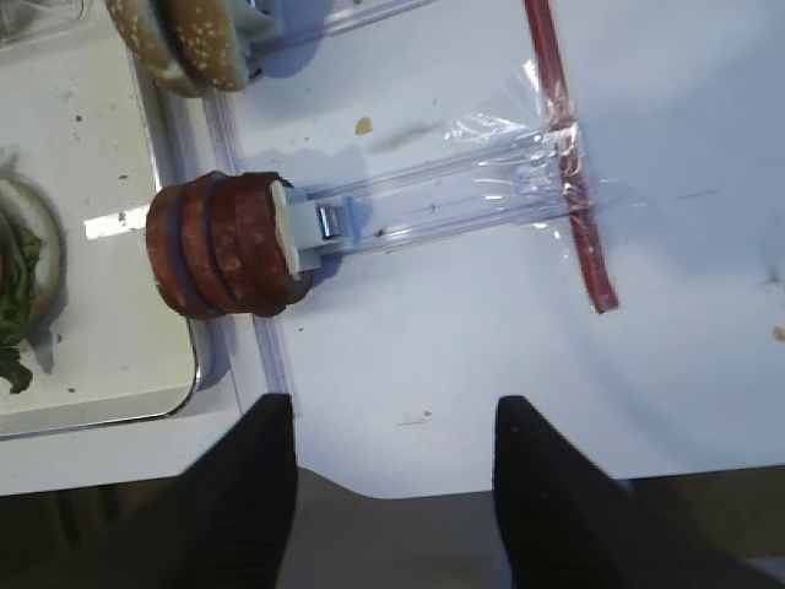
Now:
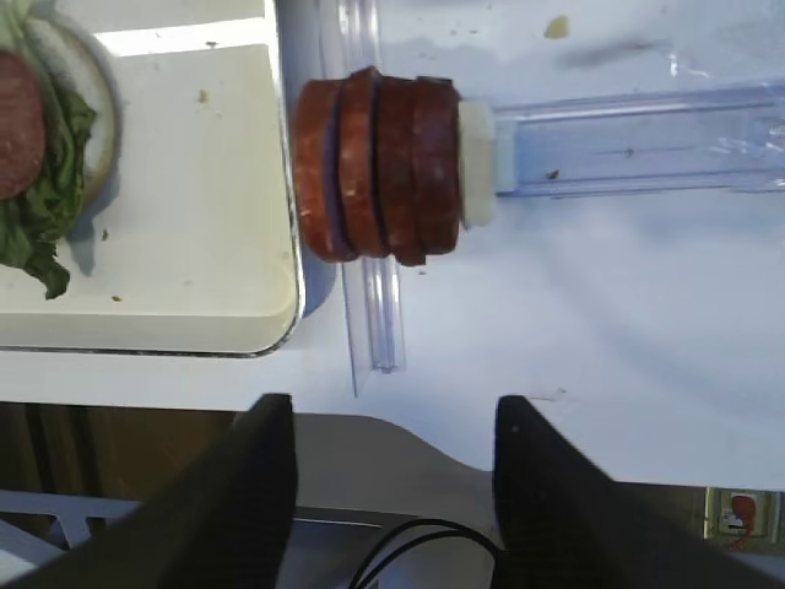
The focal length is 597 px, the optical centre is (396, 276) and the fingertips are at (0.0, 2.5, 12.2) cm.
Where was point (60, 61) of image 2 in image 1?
[15, 207]
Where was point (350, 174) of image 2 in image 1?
[190, 247]
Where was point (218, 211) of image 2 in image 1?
[140, 306]
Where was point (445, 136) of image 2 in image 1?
[261, 210]
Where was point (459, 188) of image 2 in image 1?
[279, 248]
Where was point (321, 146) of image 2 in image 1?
[163, 229]
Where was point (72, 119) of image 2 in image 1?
[25, 248]
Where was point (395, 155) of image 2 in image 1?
[223, 229]
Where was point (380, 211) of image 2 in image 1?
[221, 272]
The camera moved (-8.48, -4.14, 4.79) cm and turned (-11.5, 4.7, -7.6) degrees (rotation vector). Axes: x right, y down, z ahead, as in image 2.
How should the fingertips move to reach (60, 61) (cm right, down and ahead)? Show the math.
In image 1: (15, 207)
Lens distortion: small
Corrected for the turn = (15, 207) rotated by (11.5, -4.7, 7.6) degrees = (-60, 12)
Disparity in x = -60 - 60 = -120 px
Pixels from centre = -60 - 396 = -456 px
Depth = (focal length * move right - pixels from centre * move ahead) / disparity = (597 * (-8.48) - (-456) * 4.79) / (-120) = (-5062.56 - (-2184.24)) / (-120) = -2878.32 / (-120) = 24.0 cm
Right of the camera: about -13.3 cm
Down from the camera: about -8.5 cm
Offset = (right, down, depth) - fingertips = (-13.3, -8.5, 24.0) - (0.0, 2.5, 12.2) = (-13.3, -11.0, 11.8) cm
Would closing now pinch that exact spot? no
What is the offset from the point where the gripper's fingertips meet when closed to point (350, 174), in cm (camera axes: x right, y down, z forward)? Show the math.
In image 1: (190, 247)
Lens distortion: small
Corrected for the turn = (190, 247) rotated by (11.5, -4.7, 7.6) degrees = (139, 88)
Disparity in x = 139 - 350 = -211 px
Pixels from centre = 139 - 396 = -257 px
Depth = (focal length * move right - pixels from centre * move ahead) / disparity = (597 * (-8.48) - (-257) * 4.79) / (-211) = (-5062.56 - (-1231.03)) / (-211) = -3831.53 / (-211) = 18.2 cm
Right of the camera = (x - centre x) * depth / focal length = (350 - 396) * 18.2 / 597 = -1.4 cm
Down from the camera = (y - centre y) * depth / focal length = (174 - 276) * 18.2 / 597 = -3.1 cm
Offset = (right, down, depth) - fingertips = (-1.4, -3.1, 18.2) - (0.0, 2.5, 12.2) = (-1.4, -5.6, 6.0) cm
Would closing now pinch that exact spot? no
